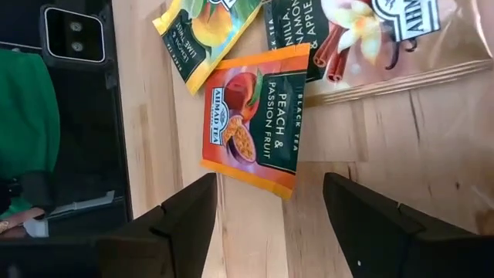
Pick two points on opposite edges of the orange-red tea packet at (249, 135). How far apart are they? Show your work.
Real span ≈ 6.2 cm
Edge pixels: (245, 181), (258, 55)
Apparent span = √((258 - 245)² + (181 - 55)²) = 127 px
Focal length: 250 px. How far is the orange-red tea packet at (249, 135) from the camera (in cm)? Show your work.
Depth = focal length · real span / apparent span = 250 · 6.2 / 127 = 12.2 cm
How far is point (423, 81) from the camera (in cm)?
8.2
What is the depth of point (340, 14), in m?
0.094
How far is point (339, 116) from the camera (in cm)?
10.3
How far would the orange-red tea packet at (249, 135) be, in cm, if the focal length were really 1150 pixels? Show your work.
Depth = focal length · real span / apparent span = 1150 · 6.2 / 127 = 56.1 cm
